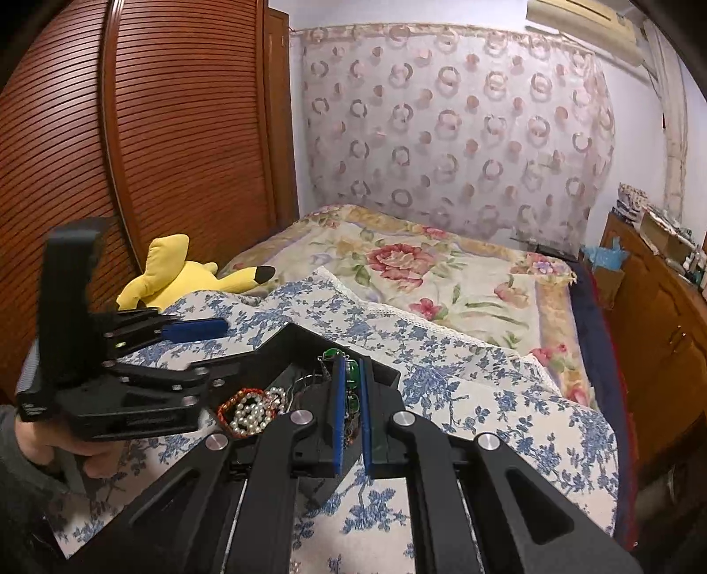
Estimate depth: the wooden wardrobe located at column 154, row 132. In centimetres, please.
57.4 cm
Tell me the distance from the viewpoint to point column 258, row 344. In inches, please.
13.2 in
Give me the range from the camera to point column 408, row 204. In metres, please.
1.943 m
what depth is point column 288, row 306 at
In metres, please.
0.645 m
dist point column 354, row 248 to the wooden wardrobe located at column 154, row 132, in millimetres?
911 mm
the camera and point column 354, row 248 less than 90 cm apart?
no
